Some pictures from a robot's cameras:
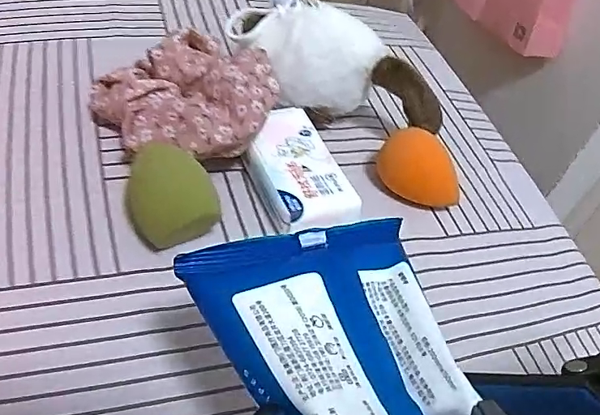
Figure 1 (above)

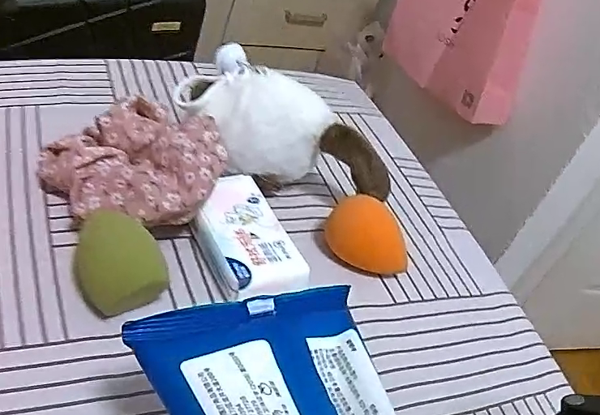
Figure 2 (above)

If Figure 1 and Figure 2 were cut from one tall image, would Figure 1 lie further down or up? down
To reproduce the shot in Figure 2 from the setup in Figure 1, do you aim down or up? up
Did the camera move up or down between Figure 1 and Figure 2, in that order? up
